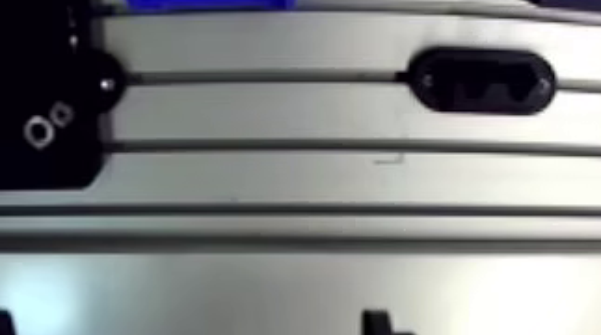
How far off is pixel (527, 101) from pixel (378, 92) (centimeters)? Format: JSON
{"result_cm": 10.4}
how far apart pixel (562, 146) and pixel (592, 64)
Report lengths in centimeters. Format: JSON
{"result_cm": 6.7}
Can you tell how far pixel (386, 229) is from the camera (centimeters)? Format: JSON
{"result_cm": 53.5}
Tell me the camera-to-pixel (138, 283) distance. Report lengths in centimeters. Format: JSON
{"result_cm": 53.7}
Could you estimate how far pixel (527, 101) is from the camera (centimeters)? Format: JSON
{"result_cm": 47.6}
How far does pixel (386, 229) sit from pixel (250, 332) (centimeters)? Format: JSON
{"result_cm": 13.5}
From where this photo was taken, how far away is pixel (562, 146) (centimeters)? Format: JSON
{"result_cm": 51.1}
